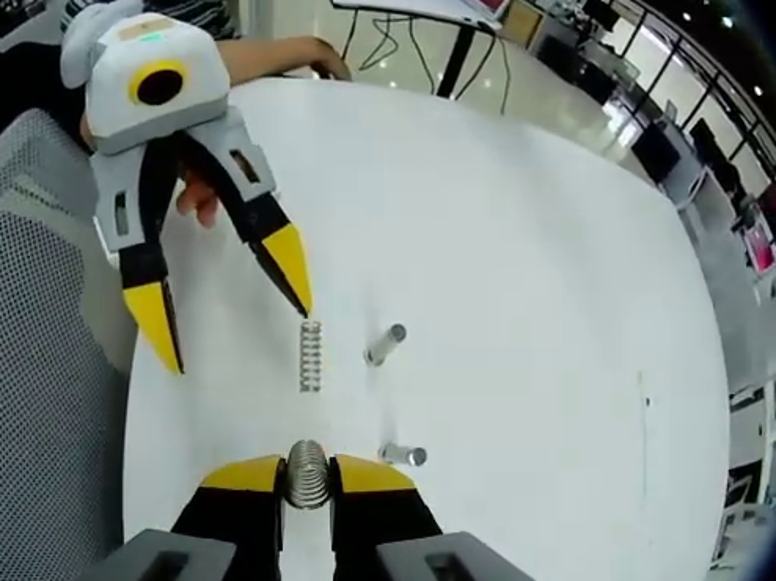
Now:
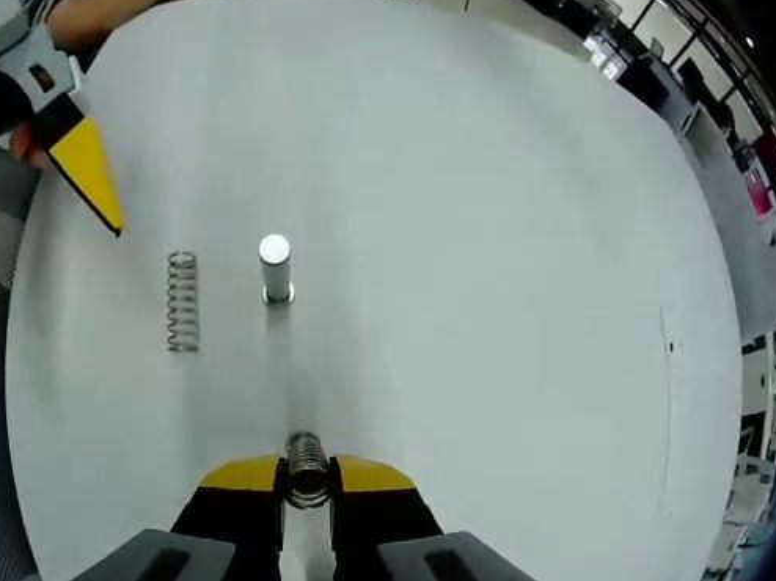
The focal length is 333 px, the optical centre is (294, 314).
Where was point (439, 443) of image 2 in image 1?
[470, 459]
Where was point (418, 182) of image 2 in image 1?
[465, 284]
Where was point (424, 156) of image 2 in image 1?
[470, 263]
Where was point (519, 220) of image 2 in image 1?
[530, 311]
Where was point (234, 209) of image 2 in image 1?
[346, 293]
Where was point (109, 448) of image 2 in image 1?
[242, 456]
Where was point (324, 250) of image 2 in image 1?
[405, 329]
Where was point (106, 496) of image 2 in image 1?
hidden
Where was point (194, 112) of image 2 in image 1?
[308, 205]
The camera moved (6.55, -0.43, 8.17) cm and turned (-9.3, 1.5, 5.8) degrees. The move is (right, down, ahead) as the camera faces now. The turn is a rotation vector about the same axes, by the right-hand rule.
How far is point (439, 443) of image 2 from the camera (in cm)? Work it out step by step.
Same point in image 1: (470, 459)
Lens distortion: too large to triangulate
Depth ≈ 15.2 cm
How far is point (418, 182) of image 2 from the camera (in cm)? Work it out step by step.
Same point in image 1: (465, 284)
Lens distortion: too large to triangulate
Depth ≈ 19.0 cm
